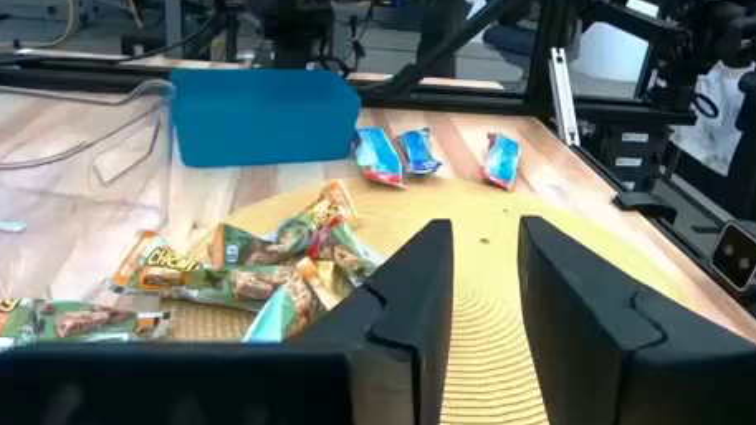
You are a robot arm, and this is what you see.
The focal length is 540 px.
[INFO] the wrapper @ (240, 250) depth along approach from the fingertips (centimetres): 22.3
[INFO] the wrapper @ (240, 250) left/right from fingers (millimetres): 147 to the left
